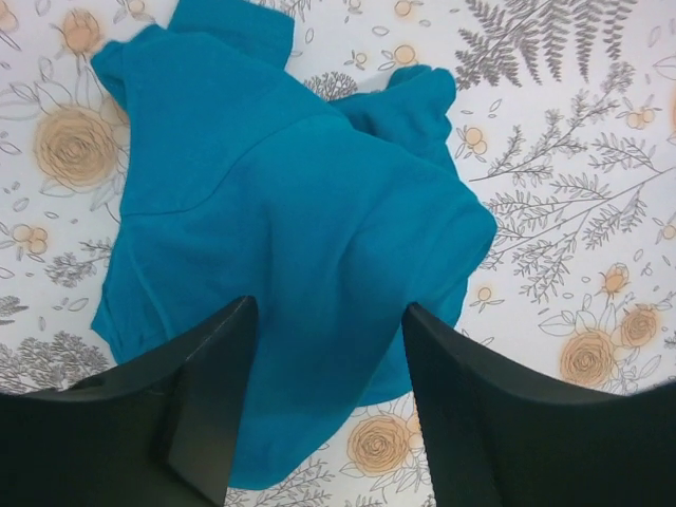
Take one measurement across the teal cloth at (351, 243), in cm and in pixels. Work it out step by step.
True size ≈ 15.8 cm
Edge pixels: (115, 244), (490, 243)
Size in the image = √((490 − 115)² + (244 − 243)²) = 375 px
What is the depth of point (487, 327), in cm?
25.4
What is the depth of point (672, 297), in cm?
27.2
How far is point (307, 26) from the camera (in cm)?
21.6
